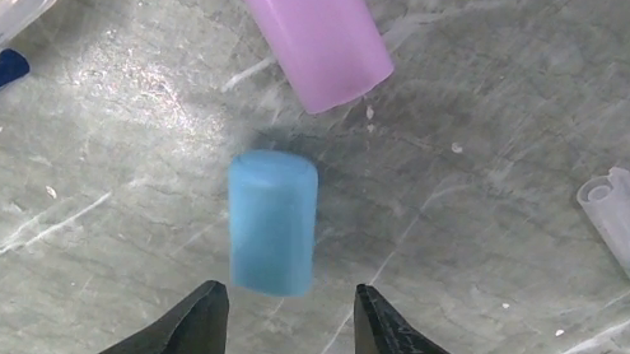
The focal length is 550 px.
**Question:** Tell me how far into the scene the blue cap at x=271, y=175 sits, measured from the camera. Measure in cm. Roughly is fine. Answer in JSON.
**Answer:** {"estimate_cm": 14}

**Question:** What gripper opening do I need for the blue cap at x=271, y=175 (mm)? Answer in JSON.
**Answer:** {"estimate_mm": 23}

